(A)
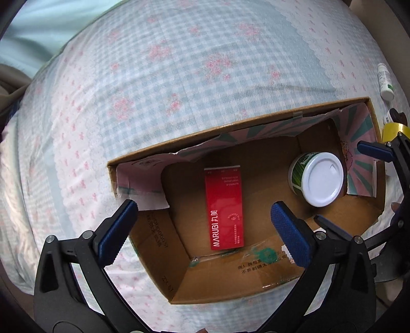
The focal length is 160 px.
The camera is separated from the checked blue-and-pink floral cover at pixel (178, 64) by 22.2 cm.
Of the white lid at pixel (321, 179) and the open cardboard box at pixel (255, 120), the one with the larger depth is the white lid.
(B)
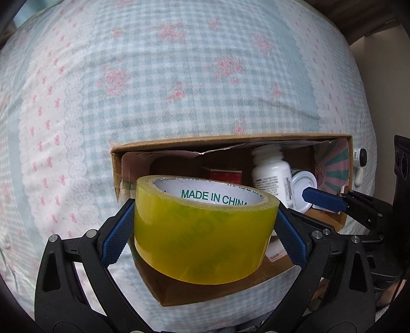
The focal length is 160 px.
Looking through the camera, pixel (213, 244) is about 6.6 cm away.
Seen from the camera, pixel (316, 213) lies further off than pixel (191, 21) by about 4.2 cm.
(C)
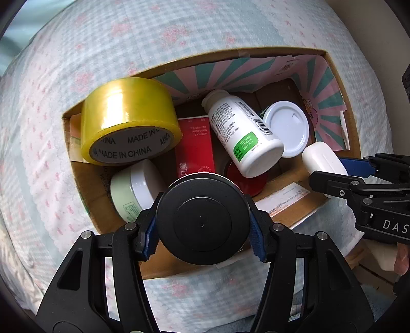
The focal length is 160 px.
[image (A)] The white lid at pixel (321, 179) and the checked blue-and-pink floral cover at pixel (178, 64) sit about 26.6 cm from each other.
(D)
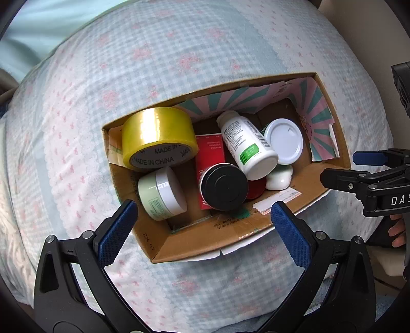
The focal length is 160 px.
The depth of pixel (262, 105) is 24.2 cm.
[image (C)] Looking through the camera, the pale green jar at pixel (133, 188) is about 13.6 cm away.
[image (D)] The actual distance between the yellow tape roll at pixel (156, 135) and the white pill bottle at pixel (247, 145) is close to 10.2 cm.
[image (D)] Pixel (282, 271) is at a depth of 23.9 cm.
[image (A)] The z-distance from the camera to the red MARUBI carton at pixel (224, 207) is 17.4 cm.
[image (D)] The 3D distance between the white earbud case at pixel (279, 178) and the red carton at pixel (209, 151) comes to 11.2 cm.
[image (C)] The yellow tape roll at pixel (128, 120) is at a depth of 9.7 cm.
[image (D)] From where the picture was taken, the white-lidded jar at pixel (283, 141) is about 21.2 cm away.
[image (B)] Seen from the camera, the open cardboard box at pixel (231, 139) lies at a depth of 11.8 cm.
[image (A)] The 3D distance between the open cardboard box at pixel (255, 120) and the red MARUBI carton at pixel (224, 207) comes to 10.5 cm.
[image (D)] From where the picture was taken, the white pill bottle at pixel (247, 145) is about 18.1 cm away.
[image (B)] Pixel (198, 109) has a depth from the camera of 20.8 cm.
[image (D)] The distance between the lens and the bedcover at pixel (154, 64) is 26.3 cm.
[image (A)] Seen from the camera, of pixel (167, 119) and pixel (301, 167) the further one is pixel (167, 119).
